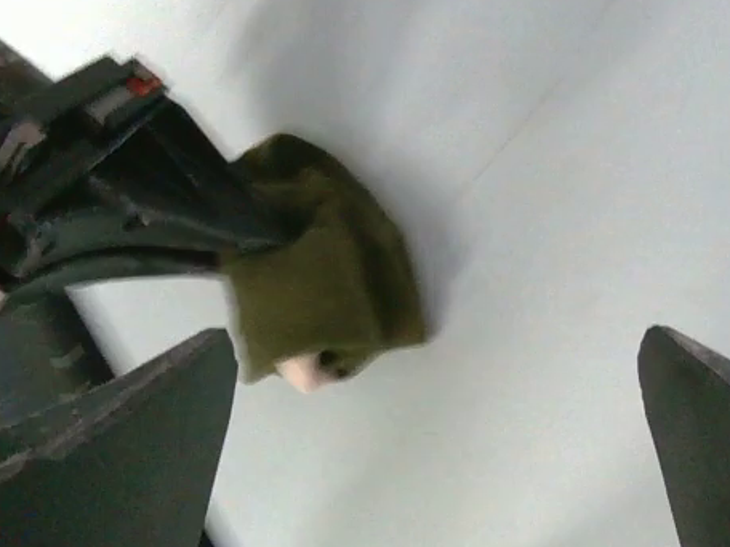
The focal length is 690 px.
[request] At what distance from the camera does the spot at (37,3) appear? A rough figure will do.
[reply] Depth: 422 mm.
[request] depth check: the spot at (45,203) vs the spot at (116,344), which is farther
[reply] The spot at (116,344) lies farther out.
[request] How far does the spot at (615,298) sit from the spot at (37,3)? A rough figure will do.
[reply] They're about 372 mm apart.
[request] Compared with the spot at (541,395), is the spot at (306,87) closer to the camera? Write 1 for yes and 0 for no.
[reply] 0
[request] If you measured straight from the spot at (116,344) to the spot at (485,421) with a ruler, what would you get? A rough figure will do.
[reply] Somewhere around 223 mm.
[request] Does the spot at (485,421) sit beyond the 400 mm mark from the camera? Write 1 for yes and 0 for no.
[reply] 0
[request] Find the depth of the spot at (615,298). A rough figure will do.
[reply] The spot at (615,298) sits about 252 mm away.
